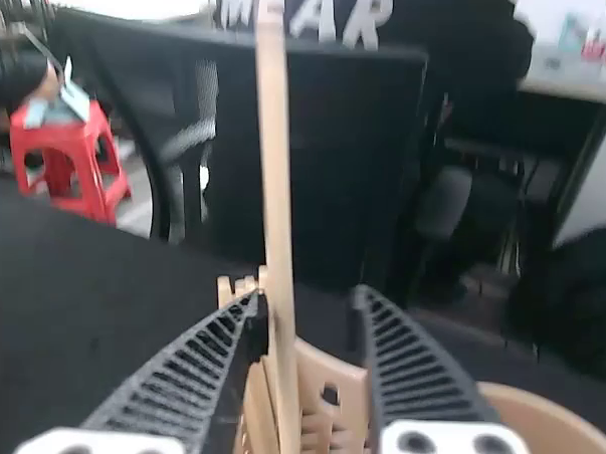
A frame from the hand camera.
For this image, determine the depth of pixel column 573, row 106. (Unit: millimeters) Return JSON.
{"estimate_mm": 1356}
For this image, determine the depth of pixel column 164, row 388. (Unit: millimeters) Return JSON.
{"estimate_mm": 90}
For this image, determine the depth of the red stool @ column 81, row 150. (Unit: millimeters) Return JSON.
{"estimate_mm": 1435}
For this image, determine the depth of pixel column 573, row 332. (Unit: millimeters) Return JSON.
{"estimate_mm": 1106}
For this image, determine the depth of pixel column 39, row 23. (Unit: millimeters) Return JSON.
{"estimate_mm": 1734}
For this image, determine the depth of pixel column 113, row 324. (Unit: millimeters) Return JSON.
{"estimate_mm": 401}
